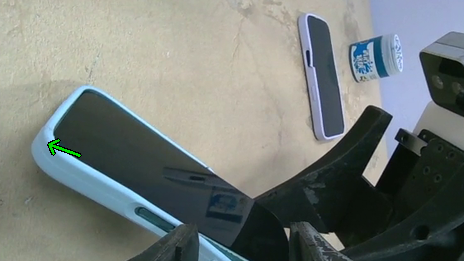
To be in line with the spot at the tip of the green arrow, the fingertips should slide 7.5cm to the left.
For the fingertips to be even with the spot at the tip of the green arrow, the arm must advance 1.8cm.
